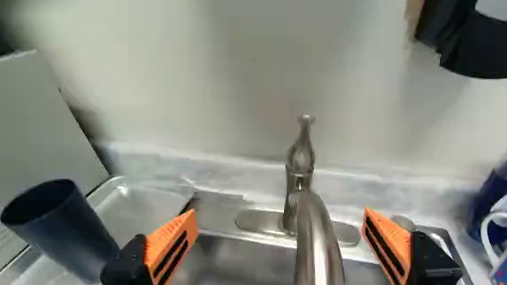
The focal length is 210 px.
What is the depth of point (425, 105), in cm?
36.2
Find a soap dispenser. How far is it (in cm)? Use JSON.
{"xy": [495, 11], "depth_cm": 20.4}
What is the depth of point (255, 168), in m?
0.49
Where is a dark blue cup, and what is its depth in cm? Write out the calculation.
Pixel: (62, 224)
Endpoints: (45, 254), (84, 197)
Apparent span = sqrt((84 - 45)**2 + (254 - 197)**2) = 69 px
Real span ~ 9.0 cm
Depth = focal length * real span / apparent span = 210 * 9.0 / 69 = 27.4 cm
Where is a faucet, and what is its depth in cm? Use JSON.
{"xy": [318, 250], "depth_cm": 19.1}
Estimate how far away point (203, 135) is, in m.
0.49
